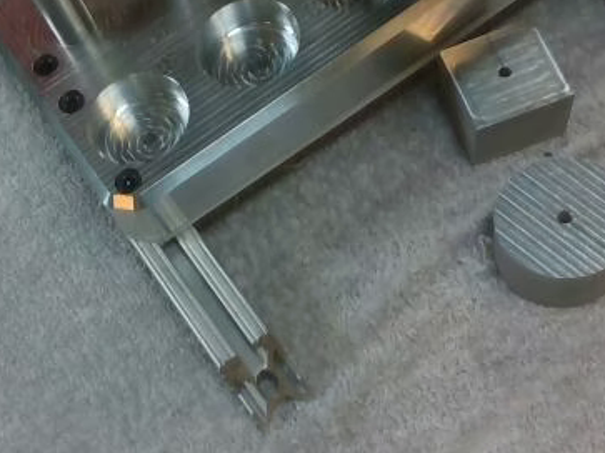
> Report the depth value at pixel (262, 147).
approximately 397mm
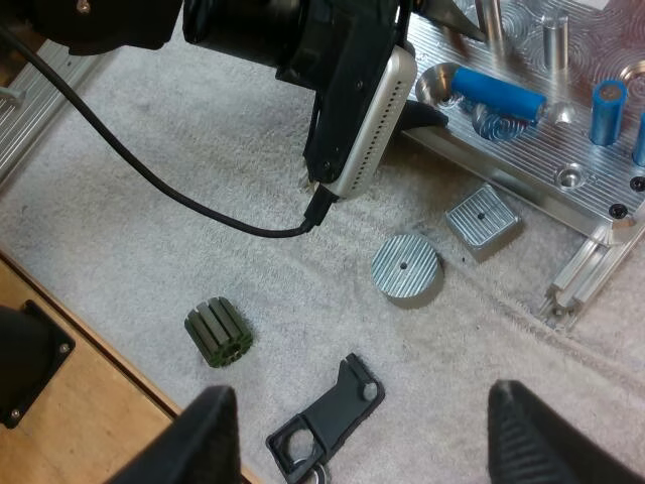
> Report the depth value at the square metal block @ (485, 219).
approximately 441mm
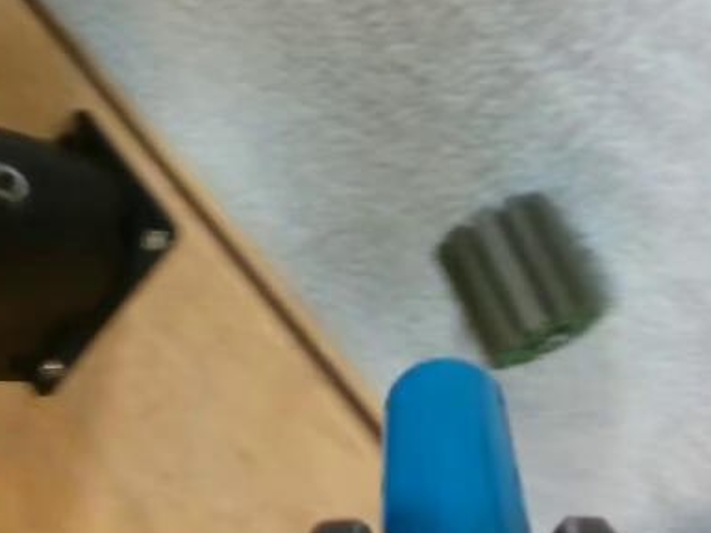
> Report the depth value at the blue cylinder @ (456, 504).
approximately 118mm
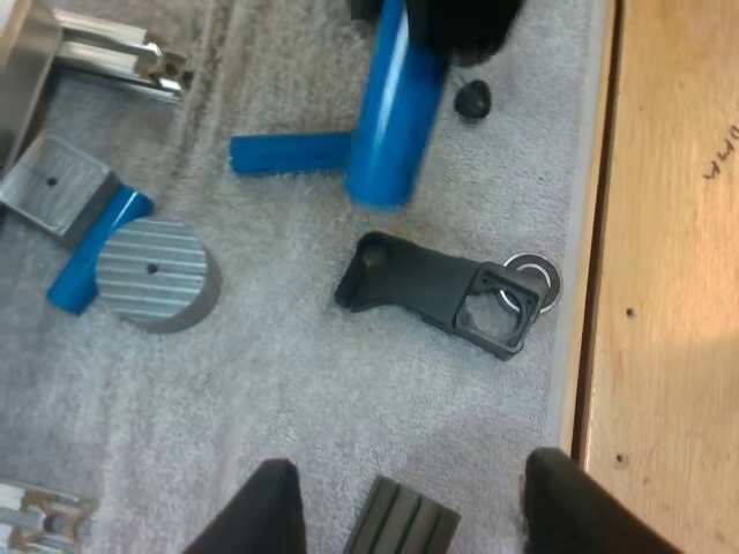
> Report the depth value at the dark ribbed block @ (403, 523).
approximately 286mm
